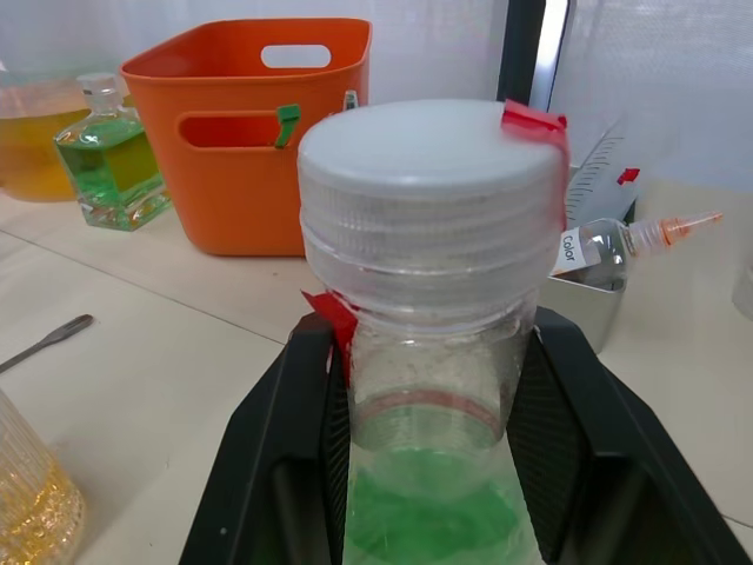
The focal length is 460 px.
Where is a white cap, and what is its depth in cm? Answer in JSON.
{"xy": [430, 211], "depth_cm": 5.5}
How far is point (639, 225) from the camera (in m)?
0.26
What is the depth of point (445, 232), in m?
0.06
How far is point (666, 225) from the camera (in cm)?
25.8
